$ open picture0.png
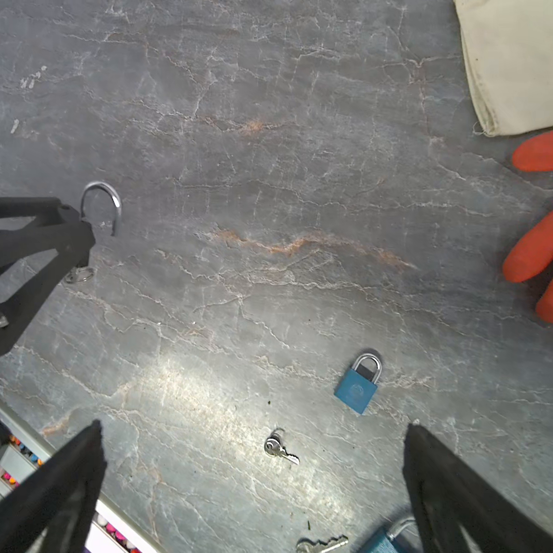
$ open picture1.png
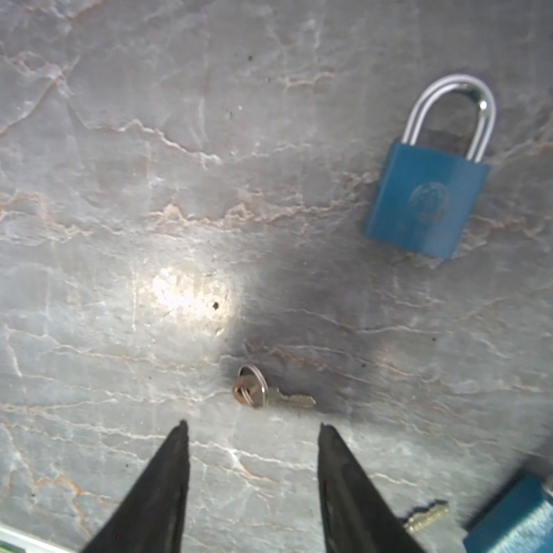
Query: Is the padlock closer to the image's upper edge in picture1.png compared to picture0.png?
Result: Yes.
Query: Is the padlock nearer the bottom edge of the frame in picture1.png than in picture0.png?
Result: No.
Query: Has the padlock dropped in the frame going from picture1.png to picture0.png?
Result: Yes.
